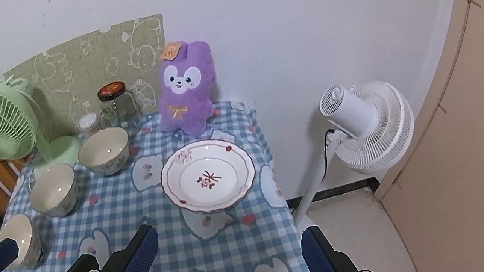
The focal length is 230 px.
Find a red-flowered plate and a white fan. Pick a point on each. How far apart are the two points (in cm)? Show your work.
Red-flowered plate: pixel (207, 176), depth: about 46.0 cm
White fan: pixel (372, 116), depth: about 53.1 cm
Difference in the image plane: about 45.9 cm
Depth difference = 53.1 - 46.0 = 7.1 cm
Total distance = sqrt(difference in the image plane^2 + depth difference^2) = sqrt(45.9^2 + 7.1^2) = 46.4 cm
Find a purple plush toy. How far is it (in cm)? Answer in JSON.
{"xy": [188, 77], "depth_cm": 47.5}
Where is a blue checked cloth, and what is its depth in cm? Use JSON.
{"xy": [248, 243], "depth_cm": 36.5}
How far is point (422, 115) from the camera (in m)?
0.763
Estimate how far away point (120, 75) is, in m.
0.513
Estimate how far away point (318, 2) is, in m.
0.461
